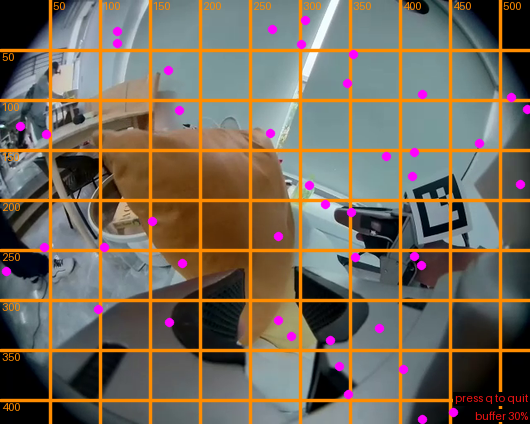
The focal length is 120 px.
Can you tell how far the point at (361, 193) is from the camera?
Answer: 804 mm
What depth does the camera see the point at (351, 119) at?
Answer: 546 mm
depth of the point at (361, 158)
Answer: 666 mm
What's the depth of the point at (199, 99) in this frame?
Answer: 642 mm
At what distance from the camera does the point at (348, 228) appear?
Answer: 752 mm
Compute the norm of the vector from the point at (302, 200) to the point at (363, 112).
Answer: 654 mm
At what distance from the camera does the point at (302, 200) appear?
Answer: 729 mm
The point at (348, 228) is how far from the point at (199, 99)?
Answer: 1368 mm
